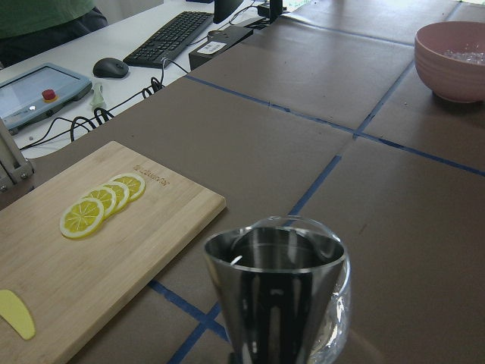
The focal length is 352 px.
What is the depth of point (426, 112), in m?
0.625
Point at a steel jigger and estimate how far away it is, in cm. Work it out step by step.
Position in the image: (272, 295)
Edge pixels: (217, 294), (332, 294)
Span in the image = 332 - 217 = 115 px
Actual span ≈ 6.6 cm
Depth = focal length × actual span / span in the image = 352 × 6.6 / 115 = 20.2 cm
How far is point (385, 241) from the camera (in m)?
0.427
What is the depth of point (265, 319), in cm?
19.4
